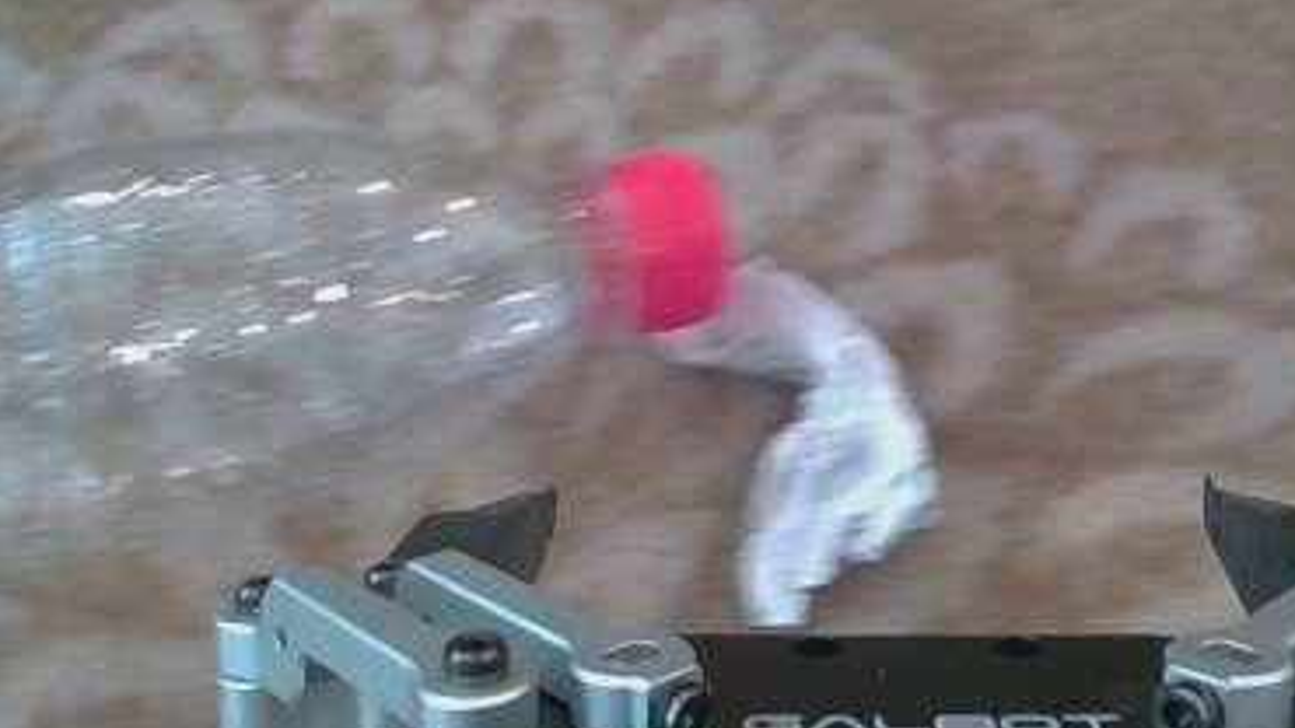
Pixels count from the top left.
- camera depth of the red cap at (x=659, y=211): 9.4 in.
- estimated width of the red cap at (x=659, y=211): 0.9 in.
